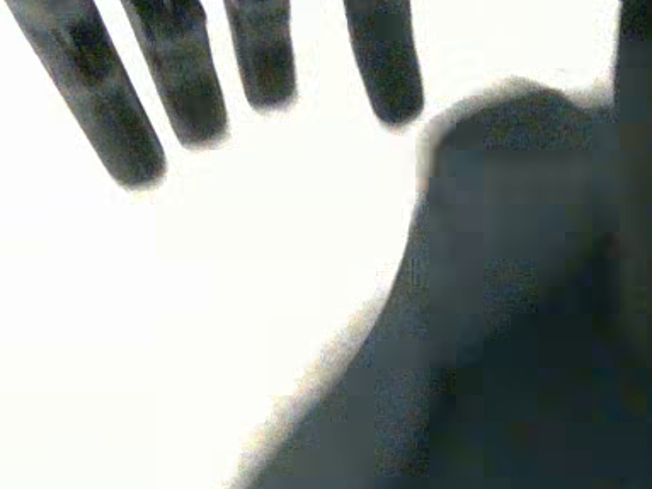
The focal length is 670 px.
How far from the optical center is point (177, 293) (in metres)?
0.501

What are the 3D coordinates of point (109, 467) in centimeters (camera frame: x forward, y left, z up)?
(49.9, 16.0, -16.7)

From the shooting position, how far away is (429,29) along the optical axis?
51.6 cm

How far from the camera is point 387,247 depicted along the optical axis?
0.517 metres

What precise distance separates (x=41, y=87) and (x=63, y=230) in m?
0.100

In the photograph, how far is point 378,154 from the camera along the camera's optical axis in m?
0.514

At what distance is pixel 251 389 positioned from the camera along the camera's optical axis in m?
0.508

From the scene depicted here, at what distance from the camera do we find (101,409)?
49.7cm

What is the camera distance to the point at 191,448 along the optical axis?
0.504 m

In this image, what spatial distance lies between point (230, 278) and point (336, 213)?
93 millimetres

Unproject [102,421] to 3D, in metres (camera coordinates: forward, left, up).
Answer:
(0.497, 0.164, -0.131)

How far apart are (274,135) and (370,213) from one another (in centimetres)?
9.2

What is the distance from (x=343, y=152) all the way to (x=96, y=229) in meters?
0.188

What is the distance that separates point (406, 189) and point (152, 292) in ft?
0.671

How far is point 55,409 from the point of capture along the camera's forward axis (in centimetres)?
49.4

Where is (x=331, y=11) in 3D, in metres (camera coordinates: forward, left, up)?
(0.507, -0.005, 0.172)

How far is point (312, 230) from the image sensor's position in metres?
0.510
